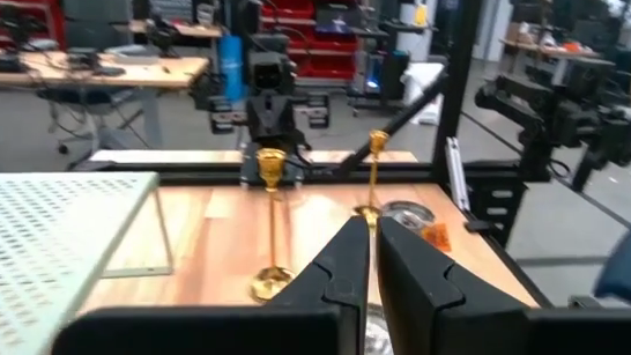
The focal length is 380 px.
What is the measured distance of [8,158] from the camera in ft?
8.839

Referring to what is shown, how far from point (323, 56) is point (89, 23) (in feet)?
7.918

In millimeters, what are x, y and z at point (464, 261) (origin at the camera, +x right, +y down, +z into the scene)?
(233, 132, 572)

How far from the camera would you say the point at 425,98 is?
750mm

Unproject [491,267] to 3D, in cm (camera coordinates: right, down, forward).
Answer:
(27.3, 14.0, 56.2)

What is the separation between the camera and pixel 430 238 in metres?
0.496

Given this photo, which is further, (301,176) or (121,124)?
(121,124)

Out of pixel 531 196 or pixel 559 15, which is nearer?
pixel 531 196

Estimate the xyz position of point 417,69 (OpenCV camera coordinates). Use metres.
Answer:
(1.015, -1.064, 3.627)

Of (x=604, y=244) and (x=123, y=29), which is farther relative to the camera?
(x=123, y=29)

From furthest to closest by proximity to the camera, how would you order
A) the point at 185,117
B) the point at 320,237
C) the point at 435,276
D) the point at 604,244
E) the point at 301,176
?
the point at 185,117 > the point at 604,244 > the point at 301,176 > the point at 320,237 > the point at 435,276

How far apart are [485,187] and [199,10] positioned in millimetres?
4171

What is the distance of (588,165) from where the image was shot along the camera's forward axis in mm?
670

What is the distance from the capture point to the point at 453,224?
0.668m

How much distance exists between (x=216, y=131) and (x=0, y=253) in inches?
12.12

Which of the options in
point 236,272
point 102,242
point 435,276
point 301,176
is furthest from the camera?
point 301,176

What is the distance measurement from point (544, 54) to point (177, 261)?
5035mm

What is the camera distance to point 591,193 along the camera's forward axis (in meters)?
2.646

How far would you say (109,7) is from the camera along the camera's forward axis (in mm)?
2739

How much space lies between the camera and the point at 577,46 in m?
4.168

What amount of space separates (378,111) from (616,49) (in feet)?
9.426

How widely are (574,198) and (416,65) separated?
1910 mm

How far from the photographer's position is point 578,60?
681mm
